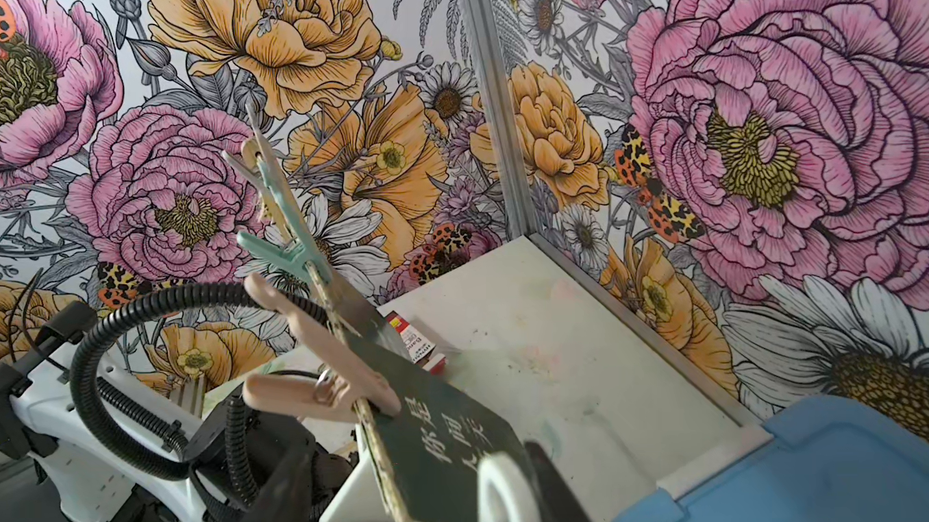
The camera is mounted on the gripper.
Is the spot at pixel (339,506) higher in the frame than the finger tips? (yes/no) no
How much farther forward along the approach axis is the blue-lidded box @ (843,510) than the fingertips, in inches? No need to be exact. 5 in
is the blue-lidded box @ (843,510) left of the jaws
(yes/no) no
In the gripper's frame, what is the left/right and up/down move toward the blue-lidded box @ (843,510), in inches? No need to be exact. right 11 in and down 9 in
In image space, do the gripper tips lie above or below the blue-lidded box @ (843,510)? above
